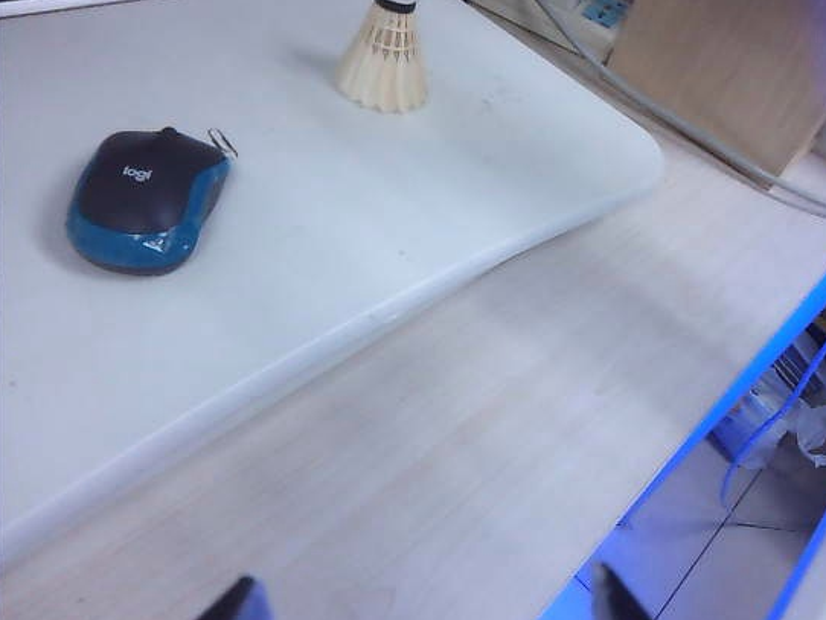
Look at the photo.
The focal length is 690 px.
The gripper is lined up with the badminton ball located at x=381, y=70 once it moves 7 cm left and 0 cm up.
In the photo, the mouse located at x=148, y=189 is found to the left of the gripper.
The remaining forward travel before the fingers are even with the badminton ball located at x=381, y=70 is 40 cm.
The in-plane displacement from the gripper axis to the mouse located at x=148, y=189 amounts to 15 cm left and 2 cm down.
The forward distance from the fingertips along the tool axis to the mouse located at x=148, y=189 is 23 cm.
